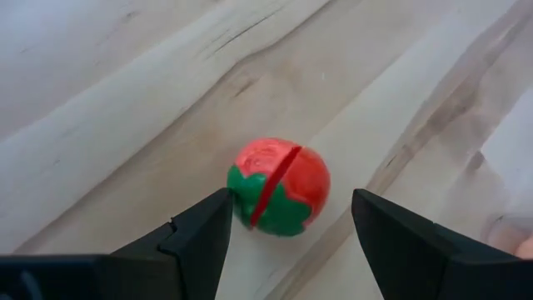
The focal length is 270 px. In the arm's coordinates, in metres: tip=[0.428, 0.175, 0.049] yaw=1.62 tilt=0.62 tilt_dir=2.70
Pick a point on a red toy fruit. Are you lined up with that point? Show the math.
Red toy fruit: pixel (279, 187)
Spot straight below the gripper: (293, 199)
Gap right in the picture ≈ -0.007 m
Gap up in the picture ≈ 0.004 m
Picture right, in the arm's axes = (cos(yaw), sin(yaw)) = (cos(1.62), sin(1.62)) = (-0.049, 0.999)
Picture up, in the arm's axes = (-sin(yaw), cos(yaw)) = (-0.999, -0.049)
Move = gap right · picture right + gap up · picture up = -0.007 · (-0.049, 0.999) + 0.004 · (-0.999, -0.049) = (-0.004, -0.007) m
Goal = tip + move = (0.428, 0.175) + (-0.004, -0.007) = (0.424, 0.168) m
Length of the move = √((-0.004)² + (-0.007)²) = 0.008 m
Lined up (within 0.02 m)? 0.008 < 0.02, so yes
